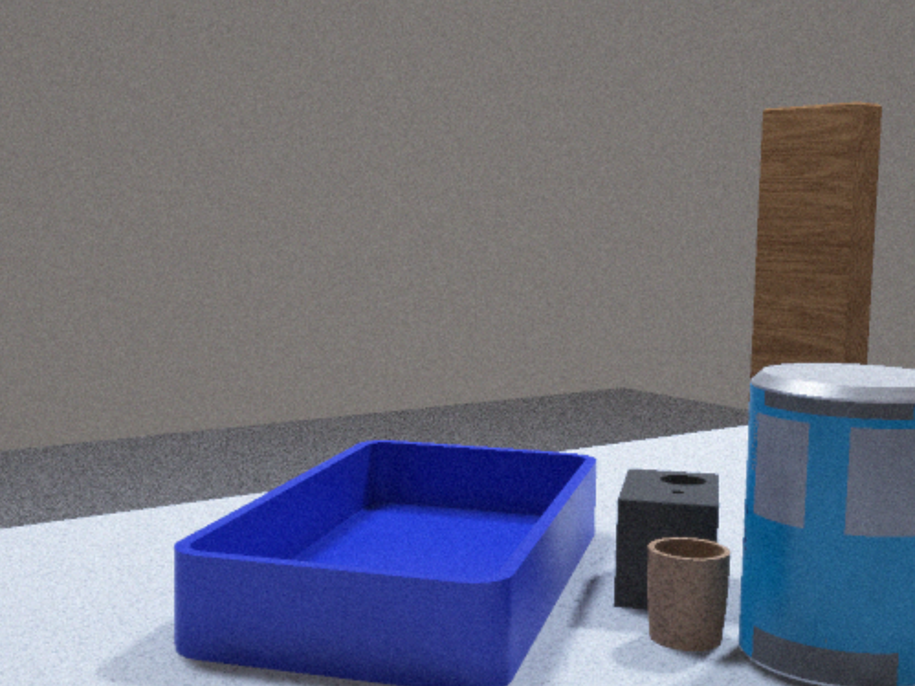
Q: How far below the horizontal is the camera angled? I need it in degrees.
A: 6
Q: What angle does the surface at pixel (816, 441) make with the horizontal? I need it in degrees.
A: 90
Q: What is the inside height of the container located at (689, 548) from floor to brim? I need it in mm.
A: 35
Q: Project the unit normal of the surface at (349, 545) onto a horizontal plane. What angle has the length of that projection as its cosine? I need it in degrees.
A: 90
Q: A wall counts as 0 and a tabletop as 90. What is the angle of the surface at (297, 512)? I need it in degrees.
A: 0
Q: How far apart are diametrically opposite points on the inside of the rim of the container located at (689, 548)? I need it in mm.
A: 27
